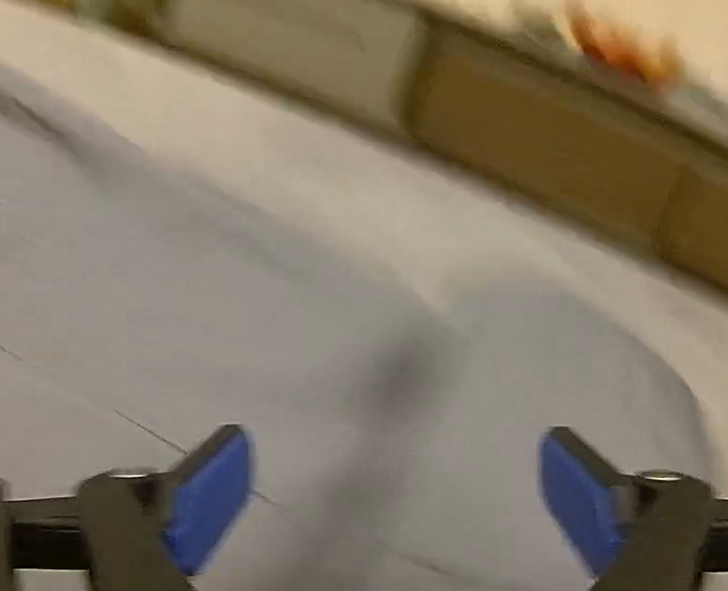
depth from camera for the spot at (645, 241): The spot at (645, 241) sits about 4.3 feet away.
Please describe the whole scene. A gripper with two dark fingers reaches in from the lower left and lower right over a pale grey and off-white surface with soft shadows. A tilted band of beige and brown panels runs along the top, with a blurry orange-red item beyond it at the upper right. Much of the picture is blurred.
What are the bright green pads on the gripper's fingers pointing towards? The pads on the gripper's fingers are blue, not green, and they face inward towards each other.
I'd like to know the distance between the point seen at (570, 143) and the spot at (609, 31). Close to 0.9 feet.
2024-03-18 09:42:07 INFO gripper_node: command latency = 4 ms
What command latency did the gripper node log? The gripper node logged a command latency of 4 ms.
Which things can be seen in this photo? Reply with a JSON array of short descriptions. ["two gripper fingers", "pale grey surface", "thin dark lines on the surface", "brown and beige panels", "blurry orange-red item"]
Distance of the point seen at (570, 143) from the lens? Depth: 4.2 feet.
